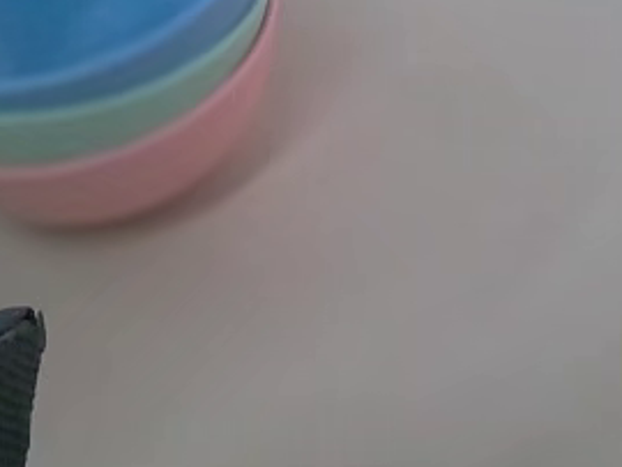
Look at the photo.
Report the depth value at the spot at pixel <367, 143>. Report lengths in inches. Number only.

12.3

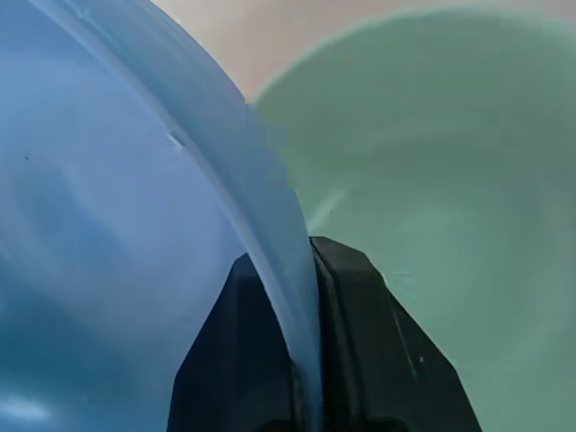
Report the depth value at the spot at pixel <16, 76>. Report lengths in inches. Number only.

4.3

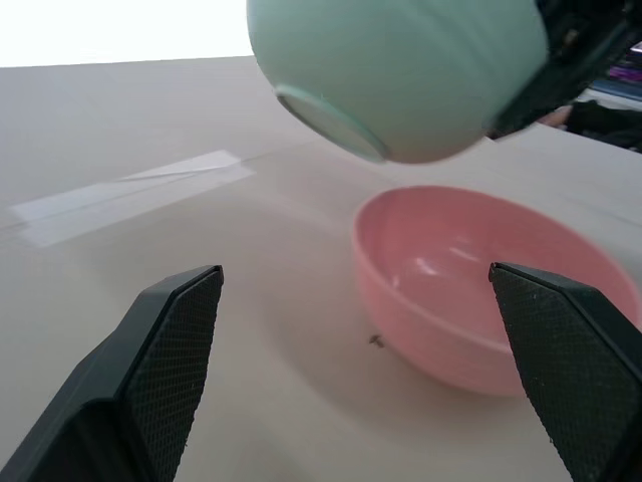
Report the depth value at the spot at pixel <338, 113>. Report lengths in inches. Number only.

5.8

